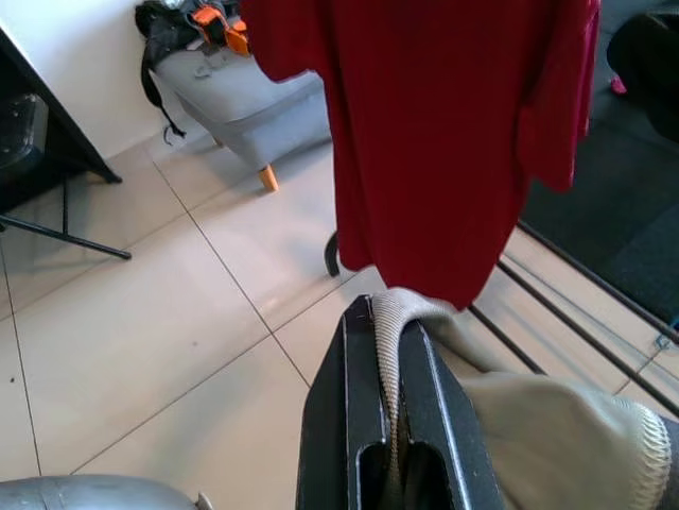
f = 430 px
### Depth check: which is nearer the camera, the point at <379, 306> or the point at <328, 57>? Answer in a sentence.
Of the point at <379, 306> and the point at <328, 57>, nearest the camera position is the point at <379, 306>.

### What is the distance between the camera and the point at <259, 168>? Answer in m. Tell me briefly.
The point at <259, 168> sits 1.199 m from the camera.

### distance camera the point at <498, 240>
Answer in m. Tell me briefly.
The depth at the point at <498, 240> is 0.675 m.

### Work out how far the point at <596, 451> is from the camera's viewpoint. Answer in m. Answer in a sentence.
As far as I can tell, the point at <596, 451> is 0.090 m from the camera.

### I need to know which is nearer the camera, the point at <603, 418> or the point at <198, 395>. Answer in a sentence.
Between the point at <198, 395> and the point at <603, 418>, the nearer to the camera turns out to be the point at <603, 418>.

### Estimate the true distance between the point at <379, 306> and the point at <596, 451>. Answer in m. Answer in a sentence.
In the real scene, the point at <379, 306> and the point at <596, 451> are separated by 0.054 m, point to point.

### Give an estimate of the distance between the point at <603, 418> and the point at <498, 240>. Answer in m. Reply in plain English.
Straight-line distance, the point at <603, 418> to the point at <498, 240>: 0.615 m.

